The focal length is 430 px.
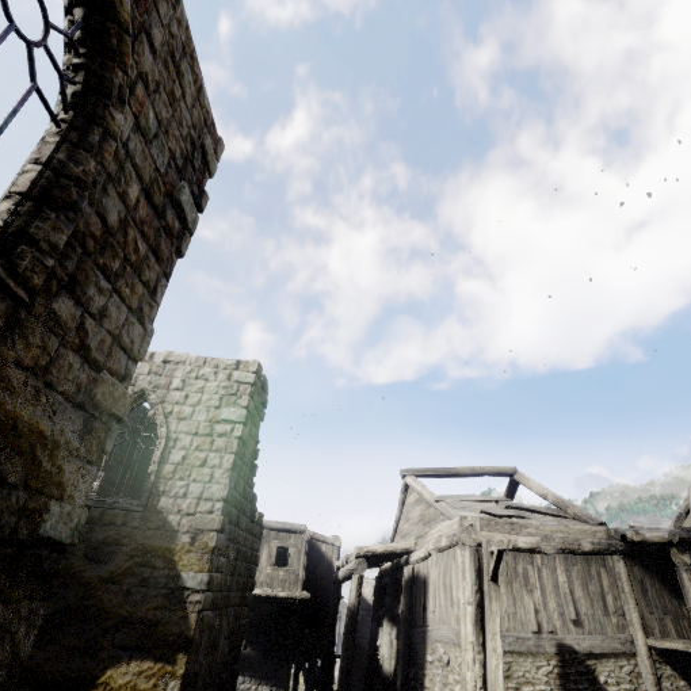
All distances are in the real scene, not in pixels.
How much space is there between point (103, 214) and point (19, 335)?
1525 mm

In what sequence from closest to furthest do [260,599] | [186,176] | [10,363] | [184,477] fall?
[10,363], [186,176], [184,477], [260,599]

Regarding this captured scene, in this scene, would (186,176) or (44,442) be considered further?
(186,176)

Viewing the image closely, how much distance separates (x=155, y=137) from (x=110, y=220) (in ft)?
4.51

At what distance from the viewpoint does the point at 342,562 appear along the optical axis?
18011mm

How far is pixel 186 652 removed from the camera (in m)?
9.65

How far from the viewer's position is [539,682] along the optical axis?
10.5 meters

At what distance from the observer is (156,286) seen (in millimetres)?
5639

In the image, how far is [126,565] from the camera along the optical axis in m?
10.5

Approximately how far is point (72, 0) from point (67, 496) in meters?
4.67

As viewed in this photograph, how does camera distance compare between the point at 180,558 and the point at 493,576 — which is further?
the point at 180,558

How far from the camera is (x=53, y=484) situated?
4050mm

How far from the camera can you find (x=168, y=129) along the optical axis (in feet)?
18.3

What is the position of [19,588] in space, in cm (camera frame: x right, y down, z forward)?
(-276, 208, 376)

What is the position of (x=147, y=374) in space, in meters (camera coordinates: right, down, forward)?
(-5.83, 0.88, 13.05)

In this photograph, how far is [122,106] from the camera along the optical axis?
4.46 meters

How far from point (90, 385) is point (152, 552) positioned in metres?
8.05

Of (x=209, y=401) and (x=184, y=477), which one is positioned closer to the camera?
(x=184, y=477)

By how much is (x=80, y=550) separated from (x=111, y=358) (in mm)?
8591

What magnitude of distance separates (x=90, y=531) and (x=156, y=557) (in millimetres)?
1847

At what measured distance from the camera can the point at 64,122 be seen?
4070 millimetres

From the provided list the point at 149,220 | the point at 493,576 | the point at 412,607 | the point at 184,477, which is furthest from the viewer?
the point at 412,607

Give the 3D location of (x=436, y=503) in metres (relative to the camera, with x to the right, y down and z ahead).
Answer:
(3.16, 5.43, 14.59)
